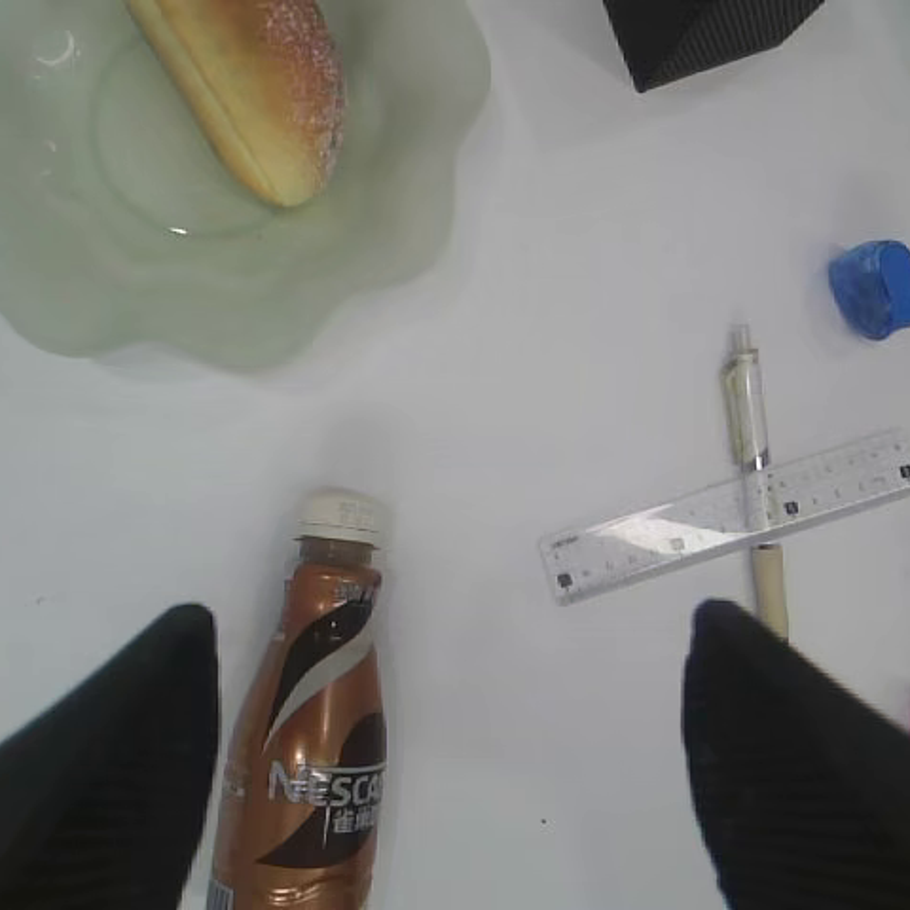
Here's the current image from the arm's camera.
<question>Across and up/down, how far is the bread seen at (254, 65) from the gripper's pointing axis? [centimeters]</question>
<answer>It's 6.9 cm left and 7.2 cm up in the gripper's frame.</answer>
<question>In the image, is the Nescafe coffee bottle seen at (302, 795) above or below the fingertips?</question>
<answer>In the image, the Nescafe coffee bottle seen at (302, 795) is below the fingertips.</answer>
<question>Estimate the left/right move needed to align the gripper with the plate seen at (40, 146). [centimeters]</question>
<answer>Best guess: 16.1 cm left.</answer>
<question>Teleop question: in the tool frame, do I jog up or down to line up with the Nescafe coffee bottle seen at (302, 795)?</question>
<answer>It's down.</answer>
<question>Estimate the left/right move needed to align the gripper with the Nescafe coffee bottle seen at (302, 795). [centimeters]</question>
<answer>Best guess: 4.9 cm left.</answer>
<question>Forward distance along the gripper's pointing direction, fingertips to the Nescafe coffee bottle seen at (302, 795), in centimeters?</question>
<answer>Close to 15.3 cm.</answer>
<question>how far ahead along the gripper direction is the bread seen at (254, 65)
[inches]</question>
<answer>10.1 in more.</answer>
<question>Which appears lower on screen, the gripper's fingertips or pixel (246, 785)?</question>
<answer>Pixel (246, 785) is lower in the frame.</answer>
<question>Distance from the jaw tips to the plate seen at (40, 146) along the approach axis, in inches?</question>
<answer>Roughly 11.2 in ahead of the tips.</answer>
